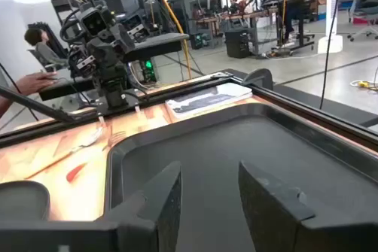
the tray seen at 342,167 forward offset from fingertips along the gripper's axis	0.206 m
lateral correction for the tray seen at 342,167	0.205 m right
